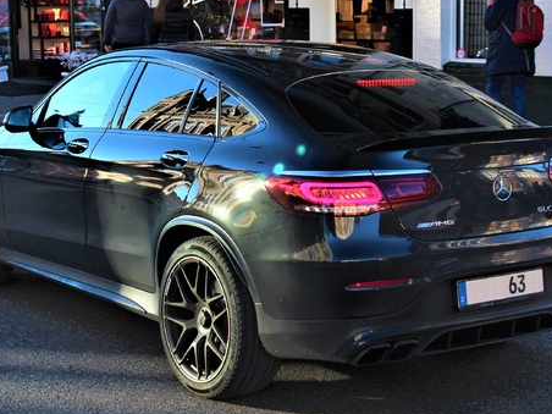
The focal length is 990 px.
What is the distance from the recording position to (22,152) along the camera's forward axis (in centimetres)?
603

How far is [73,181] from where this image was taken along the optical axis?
18.2 ft

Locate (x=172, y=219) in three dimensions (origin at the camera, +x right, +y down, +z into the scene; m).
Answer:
(-0.50, 0.06, 4.76)

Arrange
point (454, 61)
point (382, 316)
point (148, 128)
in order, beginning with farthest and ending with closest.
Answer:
point (454, 61)
point (148, 128)
point (382, 316)

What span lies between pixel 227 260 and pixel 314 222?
0.52 meters

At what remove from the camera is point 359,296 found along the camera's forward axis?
413 centimetres

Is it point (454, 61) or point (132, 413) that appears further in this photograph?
point (454, 61)

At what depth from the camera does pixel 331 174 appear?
4158 mm

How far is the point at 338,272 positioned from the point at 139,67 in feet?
6.48

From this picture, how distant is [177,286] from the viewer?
4.78 metres

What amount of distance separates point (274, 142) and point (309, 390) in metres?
1.25

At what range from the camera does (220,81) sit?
4903mm

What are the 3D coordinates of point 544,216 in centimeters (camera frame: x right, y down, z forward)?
(122, 4, 454)

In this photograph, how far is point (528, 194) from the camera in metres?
4.50

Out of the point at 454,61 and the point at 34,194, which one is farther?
the point at 454,61

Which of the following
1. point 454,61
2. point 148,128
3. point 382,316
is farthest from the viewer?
point 454,61

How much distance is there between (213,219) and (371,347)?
0.94 metres

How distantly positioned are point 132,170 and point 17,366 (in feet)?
3.89

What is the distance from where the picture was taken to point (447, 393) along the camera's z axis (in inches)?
188

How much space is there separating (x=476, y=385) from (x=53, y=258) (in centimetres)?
256

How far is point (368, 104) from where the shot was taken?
4.73 meters

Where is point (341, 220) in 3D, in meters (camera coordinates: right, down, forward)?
(0.27, 0.06, 4.11)
